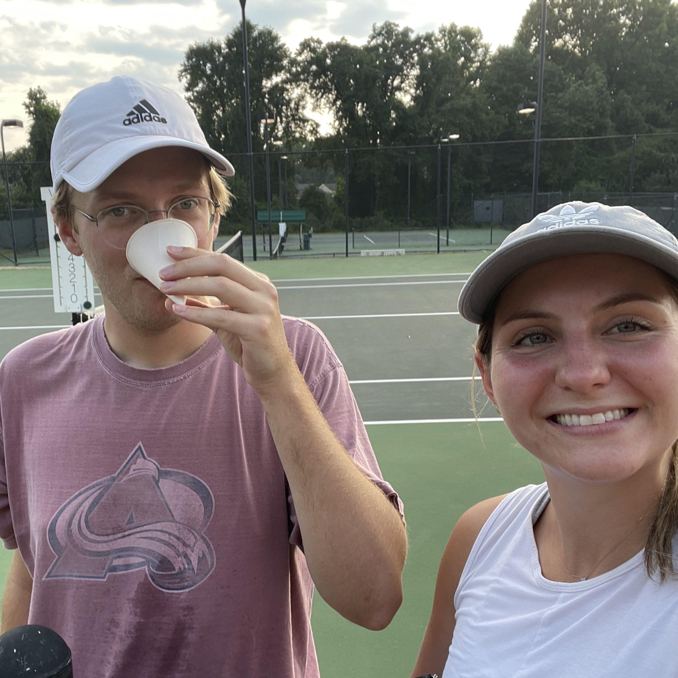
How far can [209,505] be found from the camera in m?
1.51

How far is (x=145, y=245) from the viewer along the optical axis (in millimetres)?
1383

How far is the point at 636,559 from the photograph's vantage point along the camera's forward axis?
1.22 meters

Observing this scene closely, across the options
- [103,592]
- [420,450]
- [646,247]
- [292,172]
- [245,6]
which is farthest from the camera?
[292,172]

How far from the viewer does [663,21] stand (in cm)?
4677

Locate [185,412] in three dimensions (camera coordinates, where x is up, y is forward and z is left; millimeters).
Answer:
(-160, 1556, 335)

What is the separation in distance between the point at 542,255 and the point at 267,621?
0.94 m

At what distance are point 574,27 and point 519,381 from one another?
55.7 metres

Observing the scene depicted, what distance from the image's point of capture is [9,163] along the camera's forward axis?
2441cm

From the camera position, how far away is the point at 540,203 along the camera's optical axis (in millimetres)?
27492

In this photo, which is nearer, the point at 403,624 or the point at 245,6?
the point at 403,624

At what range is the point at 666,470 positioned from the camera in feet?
4.24

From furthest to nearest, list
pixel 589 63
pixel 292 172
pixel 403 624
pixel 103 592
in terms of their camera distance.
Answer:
1. pixel 589 63
2. pixel 292 172
3. pixel 403 624
4. pixel 103 592

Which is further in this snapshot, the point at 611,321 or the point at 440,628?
the point at 440,628

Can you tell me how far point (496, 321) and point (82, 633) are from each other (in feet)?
3.51

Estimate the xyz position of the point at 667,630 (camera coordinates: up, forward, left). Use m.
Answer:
(-0.43, 1.11, -0.48)

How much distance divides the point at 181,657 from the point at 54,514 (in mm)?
414

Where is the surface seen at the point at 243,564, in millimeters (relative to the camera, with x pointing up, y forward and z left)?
(-475, 1505, 201)

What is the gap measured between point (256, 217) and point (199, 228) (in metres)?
22.5

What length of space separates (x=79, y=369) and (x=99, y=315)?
339mm

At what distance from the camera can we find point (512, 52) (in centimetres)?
4191

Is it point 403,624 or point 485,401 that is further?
point 485,401

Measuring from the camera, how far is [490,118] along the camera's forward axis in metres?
41.4
